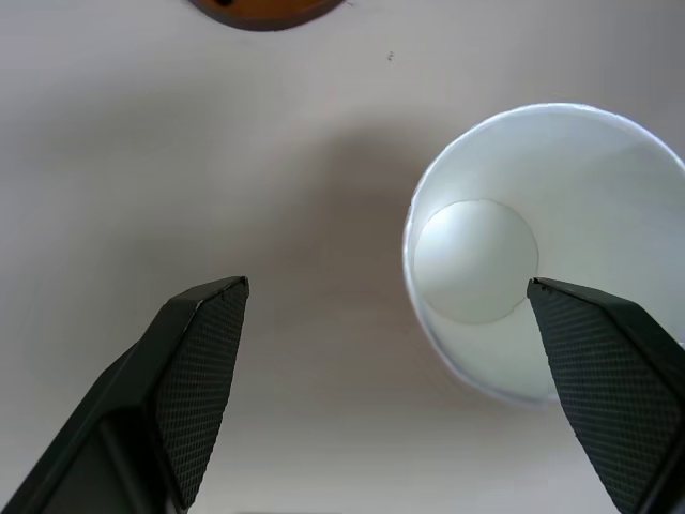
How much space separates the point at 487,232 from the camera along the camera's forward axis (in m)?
0.19

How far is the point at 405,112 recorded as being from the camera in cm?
19.4

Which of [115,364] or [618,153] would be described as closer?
[115,364]

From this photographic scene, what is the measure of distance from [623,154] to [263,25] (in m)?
0.16

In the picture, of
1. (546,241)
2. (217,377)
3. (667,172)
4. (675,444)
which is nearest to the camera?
(675,444)

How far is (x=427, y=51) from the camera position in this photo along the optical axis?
19.4 cm

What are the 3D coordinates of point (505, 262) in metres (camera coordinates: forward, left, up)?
(0.190, -0.074, -0.002)

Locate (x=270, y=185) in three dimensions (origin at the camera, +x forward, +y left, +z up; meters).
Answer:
(0.195, 0.033, 0.034)

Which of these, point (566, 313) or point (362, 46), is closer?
point (566, 313)

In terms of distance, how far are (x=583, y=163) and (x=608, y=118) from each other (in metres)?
0.02

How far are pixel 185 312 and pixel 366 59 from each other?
0.540 ft

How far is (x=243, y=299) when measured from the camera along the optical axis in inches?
3.98

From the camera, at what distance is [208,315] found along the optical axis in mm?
77

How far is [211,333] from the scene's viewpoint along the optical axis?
79 mm

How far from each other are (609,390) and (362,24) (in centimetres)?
18.5

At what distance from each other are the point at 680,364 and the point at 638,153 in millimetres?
70

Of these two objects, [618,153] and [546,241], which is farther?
[546,241]

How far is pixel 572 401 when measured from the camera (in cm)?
8.5

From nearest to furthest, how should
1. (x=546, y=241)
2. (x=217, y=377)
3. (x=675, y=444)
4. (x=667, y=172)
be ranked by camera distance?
(x=675, y=444) → (x=217, y=377) → (x=667, y=172) → (x=546, y=241)

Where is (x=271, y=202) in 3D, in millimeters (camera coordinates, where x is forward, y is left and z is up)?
(194, 32, 26)

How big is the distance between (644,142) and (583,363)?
64mm

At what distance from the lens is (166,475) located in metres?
0.06

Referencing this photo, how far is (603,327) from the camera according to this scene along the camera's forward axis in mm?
74
